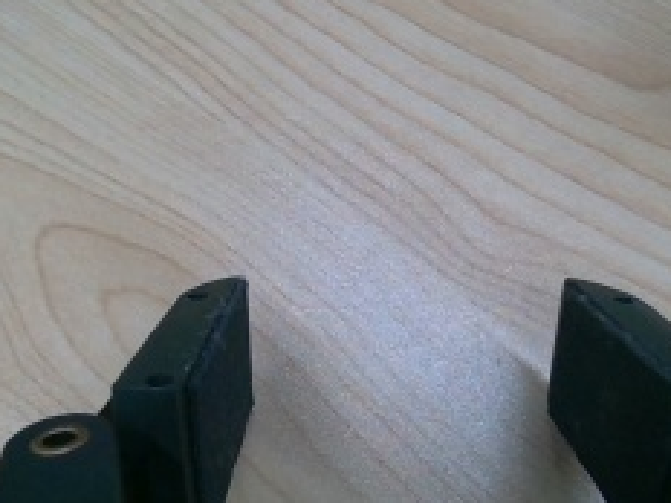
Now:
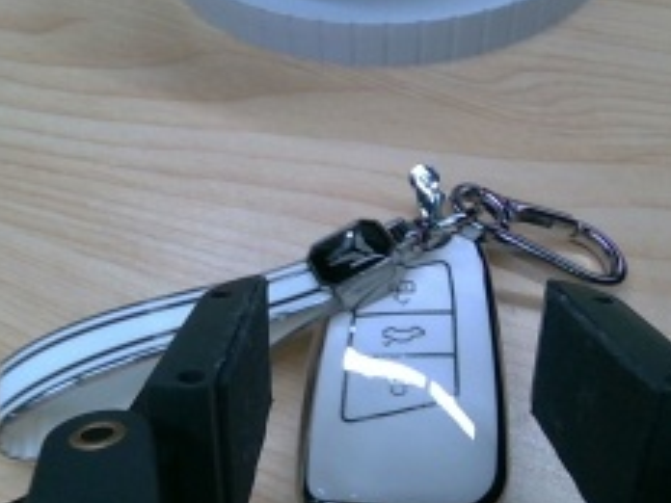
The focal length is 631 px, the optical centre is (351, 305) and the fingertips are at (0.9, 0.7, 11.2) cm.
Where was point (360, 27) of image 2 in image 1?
out of view
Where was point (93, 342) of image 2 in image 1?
out of view
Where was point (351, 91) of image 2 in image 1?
out of view
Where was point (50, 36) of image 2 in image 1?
[659, 98]
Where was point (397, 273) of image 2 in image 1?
out of view
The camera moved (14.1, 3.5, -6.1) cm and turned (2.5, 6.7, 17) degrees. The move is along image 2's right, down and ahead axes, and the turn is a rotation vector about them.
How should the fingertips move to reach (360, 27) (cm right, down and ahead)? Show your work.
Match in image 1: out of view, so can't triangulate
Depth: about 18.9 cm
Right of the camera = (x - centre x) * depth / focal length = (360 - 351) * 18.9 / 631 = 0.3 cm
Down from the camera = (y - centre y) * depth / focal length = (27 - 305) * 18.9 / 631 = -8.3 cm
From the fingertips = (right, down, depth) - fingertips = (0.3, -8.3, 18.9) - (0.9, 0.7, 11.2) = (-0.6, -9.0, 7.7) cm
If I closed now, would that point be between the fingertips? no
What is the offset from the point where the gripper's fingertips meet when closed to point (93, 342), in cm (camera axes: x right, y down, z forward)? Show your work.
Match in image 1: out of view, so can't triangulate
Depth: about 12.5 cm
Right of the camera = (x - centre x) * depth / focal length = (93 - 351) * 12.5 / 631 = -5.1 cm
Down from the camera = (y - centre y) * depth / focal length = (342 - 305) * 12.5 / 631 = 0.7 cm
From the fingertips = (right, down, depth) - fingertips = (-5.1, 0.7, 12.5) - (0.9, 0.7, 11.2) = (-6.0, 0.0, 1.3) cm
If I closed now, would that point be between the fingertips? no
